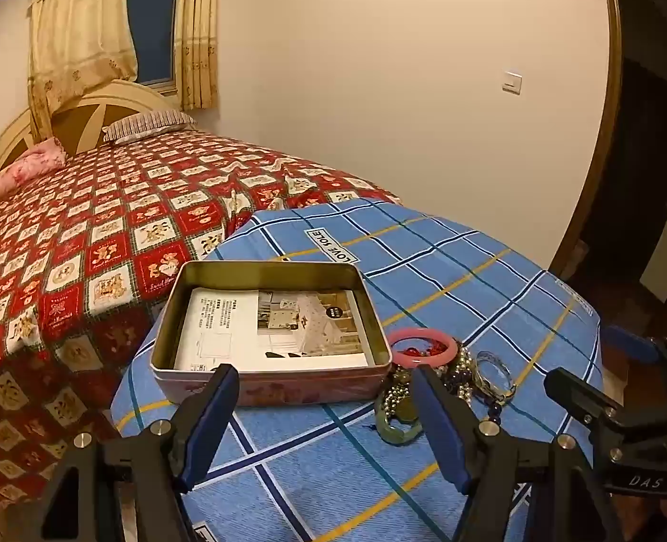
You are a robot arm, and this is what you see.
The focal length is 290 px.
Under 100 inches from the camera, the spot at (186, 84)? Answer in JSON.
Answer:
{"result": true}
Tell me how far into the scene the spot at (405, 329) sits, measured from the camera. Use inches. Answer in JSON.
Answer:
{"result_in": 12.1}
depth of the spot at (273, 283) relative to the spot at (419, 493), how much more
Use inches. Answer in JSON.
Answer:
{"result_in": 6.8}
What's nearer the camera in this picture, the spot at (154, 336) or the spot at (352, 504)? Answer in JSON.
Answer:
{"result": "spot at (352, 504)"}
